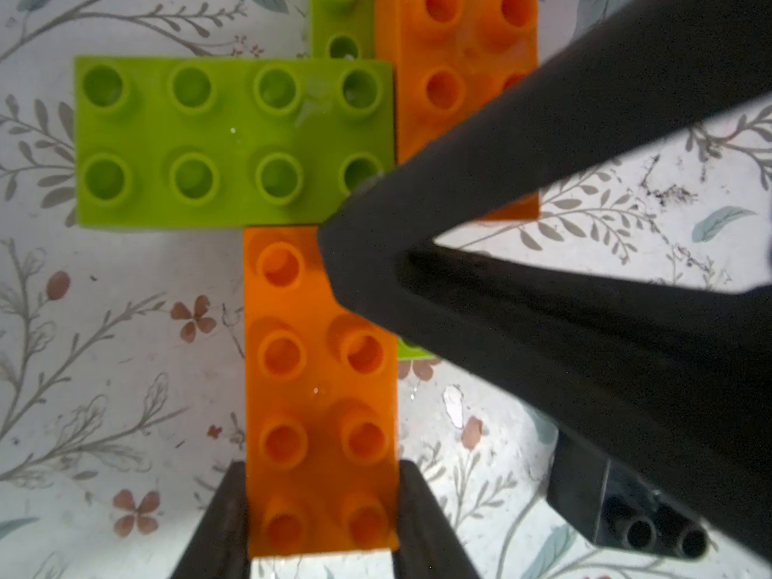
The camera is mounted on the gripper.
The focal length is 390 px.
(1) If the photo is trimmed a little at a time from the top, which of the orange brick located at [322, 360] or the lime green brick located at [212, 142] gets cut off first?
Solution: the lime green brick
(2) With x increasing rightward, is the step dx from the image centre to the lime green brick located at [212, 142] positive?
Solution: no
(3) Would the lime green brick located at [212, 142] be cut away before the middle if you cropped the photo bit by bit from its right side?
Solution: no
